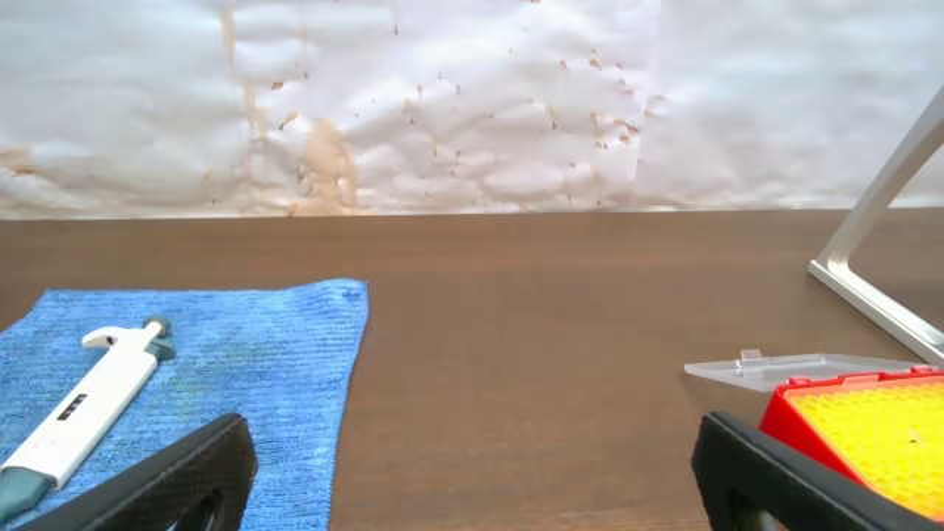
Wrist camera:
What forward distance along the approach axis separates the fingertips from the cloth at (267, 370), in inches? 8.0 inches
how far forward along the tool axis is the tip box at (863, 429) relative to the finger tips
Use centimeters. 12.5 centimeters
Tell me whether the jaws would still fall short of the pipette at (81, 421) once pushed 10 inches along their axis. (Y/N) N
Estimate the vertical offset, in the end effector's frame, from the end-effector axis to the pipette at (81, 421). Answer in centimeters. Down by 14.0 centimeters
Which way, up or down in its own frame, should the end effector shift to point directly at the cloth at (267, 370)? Down
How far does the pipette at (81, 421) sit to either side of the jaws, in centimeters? Left by 24.2 centimeters
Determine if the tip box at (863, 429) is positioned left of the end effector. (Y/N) N
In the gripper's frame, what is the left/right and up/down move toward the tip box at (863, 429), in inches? Right by 7.9 inches, down by 4.4 inches
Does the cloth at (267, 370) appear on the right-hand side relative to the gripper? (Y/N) N
